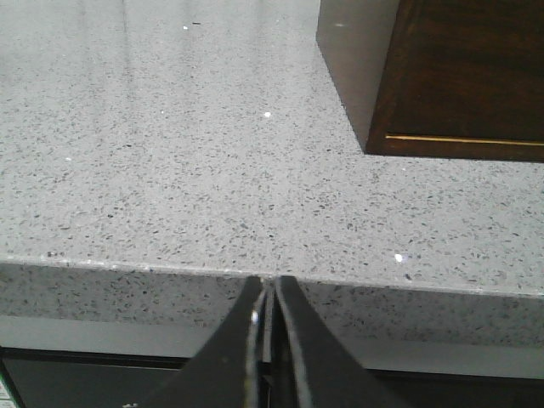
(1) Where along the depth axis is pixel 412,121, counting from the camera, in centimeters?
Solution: 26.3cm
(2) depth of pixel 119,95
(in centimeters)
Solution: 32.6cm
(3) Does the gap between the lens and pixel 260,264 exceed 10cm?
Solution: yes
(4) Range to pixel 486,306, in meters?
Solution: 0.190m
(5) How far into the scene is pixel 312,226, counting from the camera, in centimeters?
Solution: 21.5cm
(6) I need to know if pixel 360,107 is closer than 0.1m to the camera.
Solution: no
